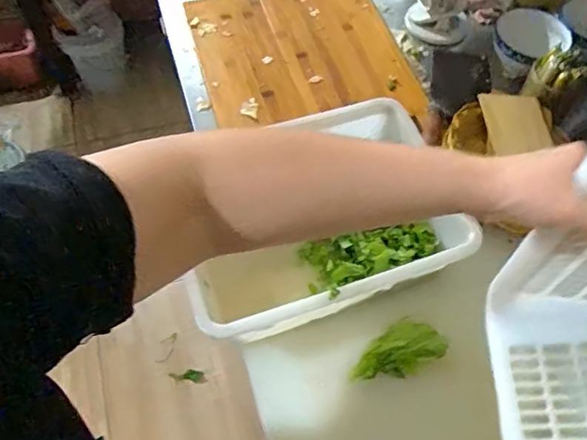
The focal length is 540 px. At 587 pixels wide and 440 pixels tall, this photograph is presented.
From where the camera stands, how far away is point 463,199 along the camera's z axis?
353mm

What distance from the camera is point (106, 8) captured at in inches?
70.42

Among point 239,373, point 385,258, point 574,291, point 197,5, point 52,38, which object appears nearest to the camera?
point 574,291

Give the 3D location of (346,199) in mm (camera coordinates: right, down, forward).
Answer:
(34, -13, 345)

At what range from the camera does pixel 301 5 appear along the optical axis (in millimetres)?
984

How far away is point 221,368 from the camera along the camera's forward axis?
1439mm

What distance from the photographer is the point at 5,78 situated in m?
1.964

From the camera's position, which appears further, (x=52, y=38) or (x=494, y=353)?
(x=52, y=38)

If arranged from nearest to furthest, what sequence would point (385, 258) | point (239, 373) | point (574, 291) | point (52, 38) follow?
point (574, 291), point (385, 258), point (239, 373), point (52, 38)

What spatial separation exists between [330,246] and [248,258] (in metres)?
0.107

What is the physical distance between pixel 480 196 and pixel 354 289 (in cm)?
24.6

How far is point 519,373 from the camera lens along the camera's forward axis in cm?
53.4

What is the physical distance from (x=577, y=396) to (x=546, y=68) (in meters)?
0.502

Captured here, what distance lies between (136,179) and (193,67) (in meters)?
0.627

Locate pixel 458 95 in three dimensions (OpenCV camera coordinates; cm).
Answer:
(28.3, -21.4, 90.4)

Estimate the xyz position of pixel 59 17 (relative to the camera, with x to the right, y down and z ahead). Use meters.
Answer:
(-0.765, -0.665, 1.820)

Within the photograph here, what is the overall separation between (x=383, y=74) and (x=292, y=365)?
20.63 inches

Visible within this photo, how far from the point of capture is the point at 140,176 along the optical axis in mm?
326

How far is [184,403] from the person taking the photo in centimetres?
146.7

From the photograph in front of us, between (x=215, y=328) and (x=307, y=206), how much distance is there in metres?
0.249

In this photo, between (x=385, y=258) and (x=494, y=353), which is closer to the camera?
(x=494, y=353)

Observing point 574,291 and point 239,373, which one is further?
point 239,373

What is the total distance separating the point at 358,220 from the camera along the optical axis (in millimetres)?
358
